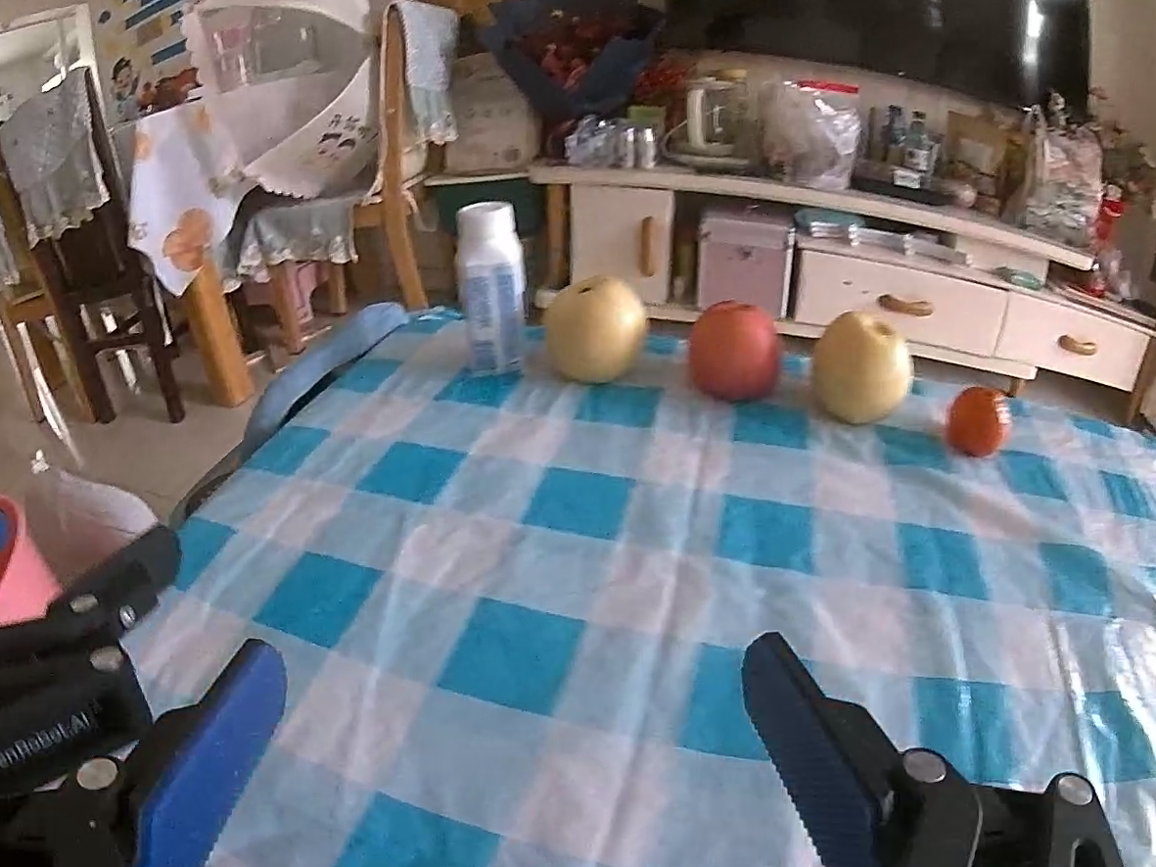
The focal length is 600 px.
From the camera's view, relative to the apple @ <733, 349>, the white bottle @ <491, 302> is on the left.
Toward the checked cloth @ <614, 576>, the white bottle @ <491, 302> must move in the image in this vertical direction: down.
In this shot, the vertical image direction of the apple @ <733, 349> with respect to the checked cloth @ <614, 576> is up.
